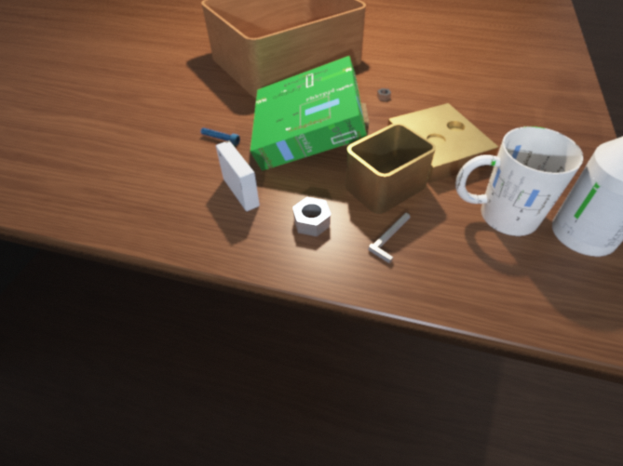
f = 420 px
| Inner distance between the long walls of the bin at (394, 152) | 61 millimetres |
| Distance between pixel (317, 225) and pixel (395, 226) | 90 millimetres |
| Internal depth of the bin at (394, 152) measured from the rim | 57 millimetres |
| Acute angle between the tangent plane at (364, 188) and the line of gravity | 0° |
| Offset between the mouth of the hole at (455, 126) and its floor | 9 millimetres |
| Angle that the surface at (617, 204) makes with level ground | 90° |
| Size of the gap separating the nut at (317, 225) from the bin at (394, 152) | 46 millimetres |
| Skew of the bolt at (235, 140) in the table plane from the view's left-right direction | 24° |
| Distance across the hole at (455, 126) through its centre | 25 millimetres |
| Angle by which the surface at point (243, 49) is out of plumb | 0° |
